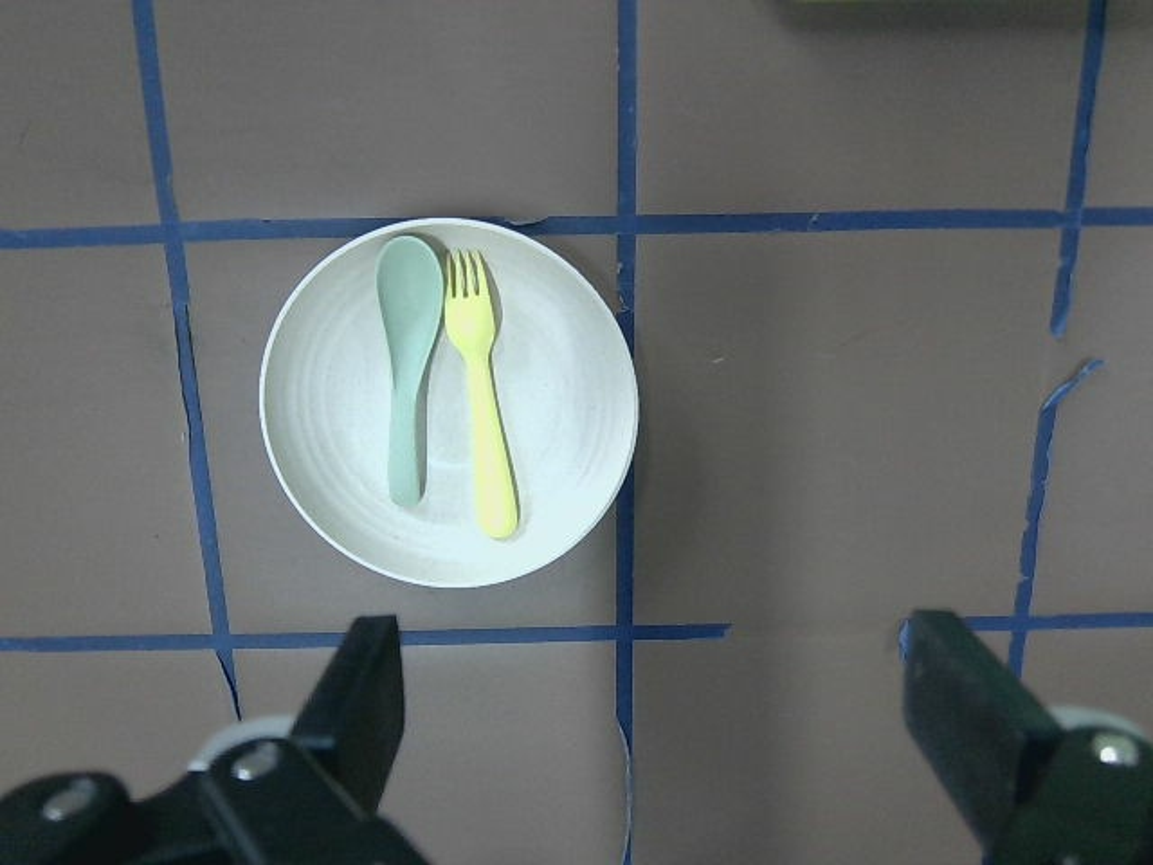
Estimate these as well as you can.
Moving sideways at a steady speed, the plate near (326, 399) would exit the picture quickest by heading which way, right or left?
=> Left
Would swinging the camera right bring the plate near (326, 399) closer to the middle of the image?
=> No
